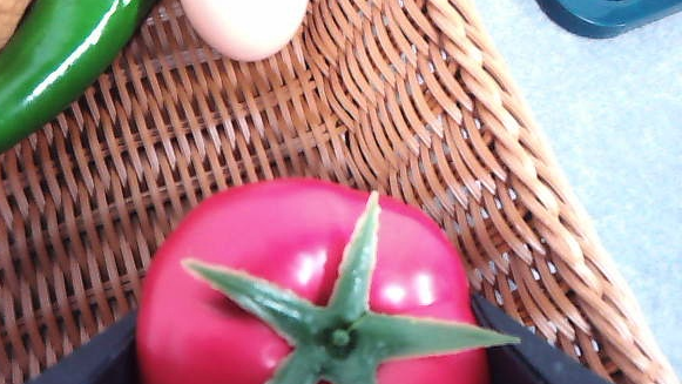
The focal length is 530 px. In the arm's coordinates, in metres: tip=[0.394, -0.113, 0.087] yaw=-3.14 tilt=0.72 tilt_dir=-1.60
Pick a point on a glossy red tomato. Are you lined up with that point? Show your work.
Glossy red tomato: at (208, 355)
Where the gripper would land if lowered vertically: (319, 314)
Offset right in the image ≈ -0.020 m
Offset up in the image ≈ -0.011 m
Image right, in the arm's axes = (cos(yaw), sin(yaw)) = (cos(-3.14), sin(-3.14)) = (-1.000, -0.002)
Image up, in the arm's axes = (-sin(yaw), cos(yaw)) = (0.002, -1.000)
Move = offset right × image right + offset up × image up = -0.020 × (-1.000, -0.002) + (-0.011) × (0.002, -1.000) = (0.020, 0.011) m
Target = tip + move = (0.394, -0.113) + (0.020, 0.011) = (0.414, -0.102) m
Distance to move = √(0.020² + 0.011²) = 0.023 m
Lined up (within 0.02 m)? 0.023 ≥ 0.02, so no
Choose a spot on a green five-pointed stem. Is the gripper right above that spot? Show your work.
Green five-pointed stem: at (342, 341)
Where the gripper would land if lowered vertically: (319, 314)
Offset right in the image ≈ 0.003 m
Offset up in the image ≈ -0.009 m
Image right, in the arm's axes = (cos(yaw), sin(yaw)) = (cos(-3.14), sin(-3.14)) = (-1.000, -0.002)
Image up, in the arm's axes = (-sin(yaw), cos(yaw)) = (0.002, -1.000)
Move = offset right × image right + offset up × image up = 0.003 × (-1.000, -0.002) + (-0.009) × (0.002, -1.000) = (-0.003, 0.009) m
Target = tip + move = (0.394, -0.113) + (-0.003, 0.009) = (0.391, -0.104) m
Distance to move = √((-0.003)² + 0.009²) = 0.009 m
Lined up (within 0.02 m)? 0.009 < 0.02, so yes
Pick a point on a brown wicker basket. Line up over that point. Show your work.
Brown wicker basket: at (391, 96)
Where the gripper would land if lowered vertically: (319, 314)
Offset right in the image ≈ 0.023 m
Offset up in the image ≈ 0.069 m
Image right, in the arm's axes = (cos(yaw), sin(yaw)) = (cos(-3.14), sin(-3.14)) = (-1.000, -0.002)
Image up, in the arm's axes = (-sin(yaw), cos(yaw)) = (0.002, -1.000)
Move = offset right × image right + offset up × image up = 0.023 × (-1.000, -0.002) + 0.069 × (0.002, -1.000) = (-0.023, -0.069) m
Target = tip + move = (0.394, -0.113) + (-0.023, -0.069) = (0.371, -0.182) m
Distance to move = √((-0.023)² + (-0.069)²) = 0.073 m
Lined up already (within 0.02 m)? 0.073 ≥ 0.02, so no
